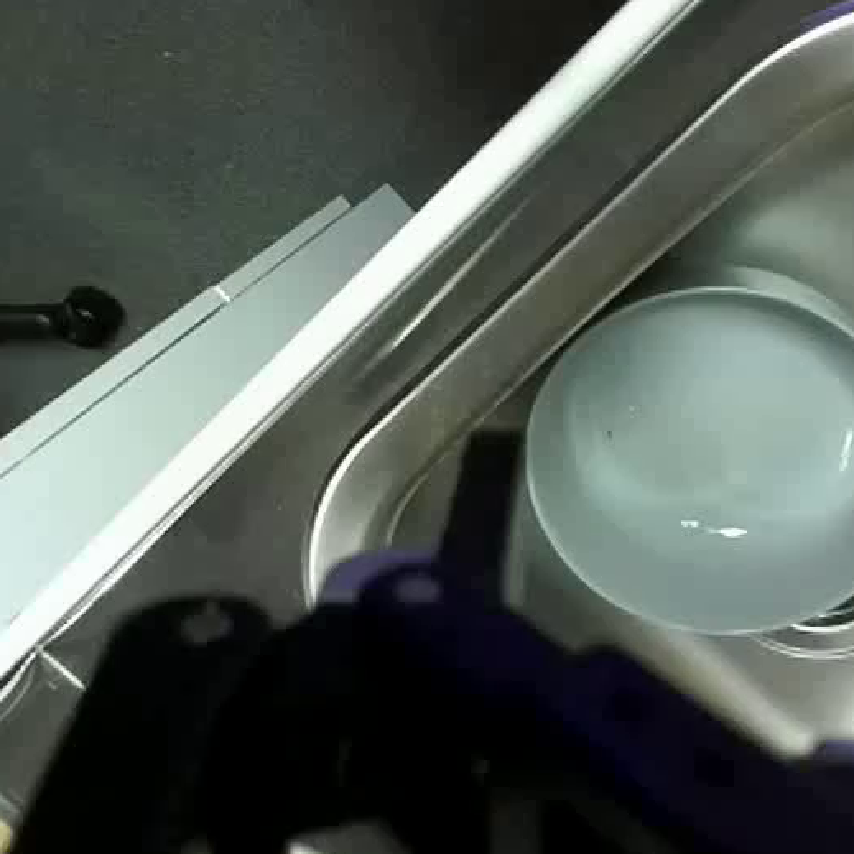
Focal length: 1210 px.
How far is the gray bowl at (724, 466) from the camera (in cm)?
58.1
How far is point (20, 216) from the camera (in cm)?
140.1
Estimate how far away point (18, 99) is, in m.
1.350
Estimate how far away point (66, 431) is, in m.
0.729
